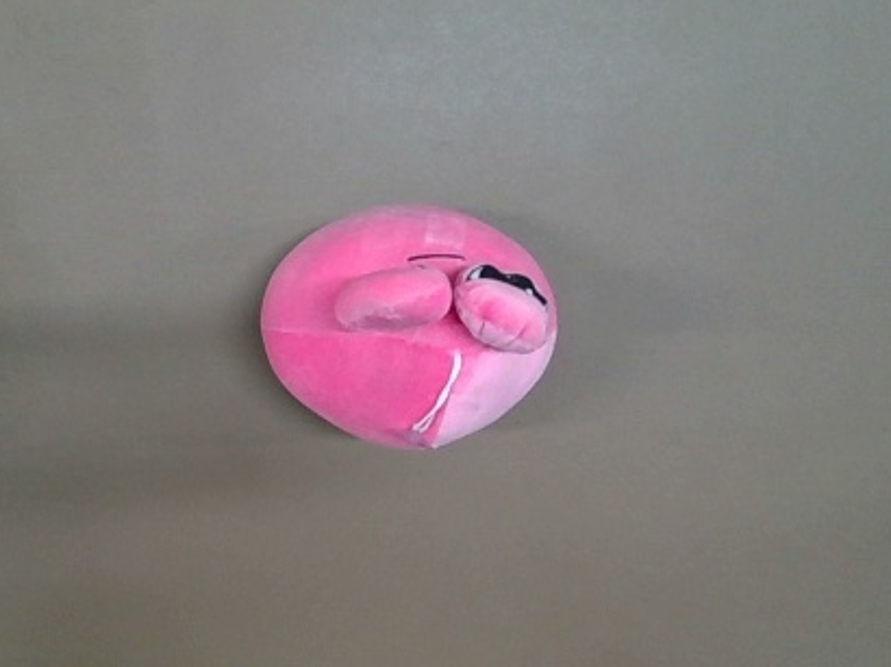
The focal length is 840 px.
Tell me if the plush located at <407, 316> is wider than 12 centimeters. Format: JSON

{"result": true}

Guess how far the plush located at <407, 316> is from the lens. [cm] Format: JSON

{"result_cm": 42.7}

